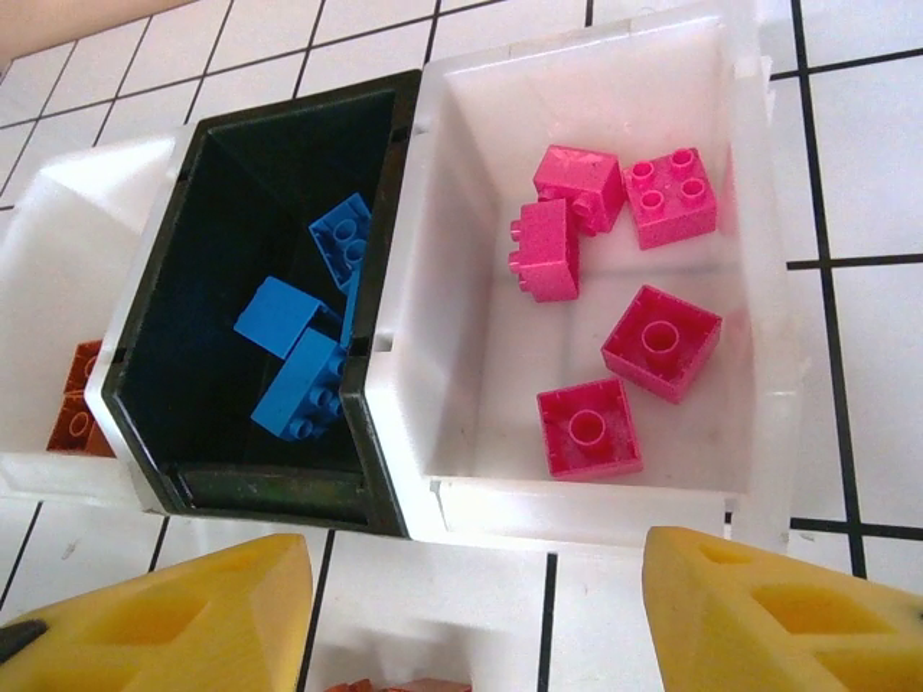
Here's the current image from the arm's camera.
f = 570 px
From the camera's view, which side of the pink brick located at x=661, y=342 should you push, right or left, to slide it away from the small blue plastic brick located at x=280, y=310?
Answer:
Left
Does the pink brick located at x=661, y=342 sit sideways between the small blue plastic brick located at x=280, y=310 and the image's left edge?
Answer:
No
